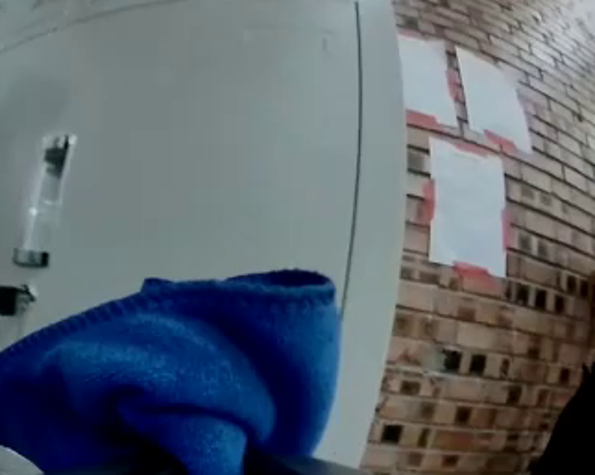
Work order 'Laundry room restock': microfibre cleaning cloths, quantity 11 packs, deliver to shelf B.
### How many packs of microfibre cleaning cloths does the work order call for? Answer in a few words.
11 packs

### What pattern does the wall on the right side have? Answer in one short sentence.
The wall has a brick pattern with some darker bricks scattered across it.

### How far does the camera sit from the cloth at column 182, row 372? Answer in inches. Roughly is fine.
I'd say 3 inches.

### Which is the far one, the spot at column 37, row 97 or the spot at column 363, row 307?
It would be the spot at column 37, row 97.

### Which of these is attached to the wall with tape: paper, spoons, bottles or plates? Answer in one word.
Paper

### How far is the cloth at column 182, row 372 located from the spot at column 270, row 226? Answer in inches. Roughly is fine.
I'd say 4 inches.

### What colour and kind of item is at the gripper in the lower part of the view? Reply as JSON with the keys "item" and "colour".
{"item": "cloth", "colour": "blue"}

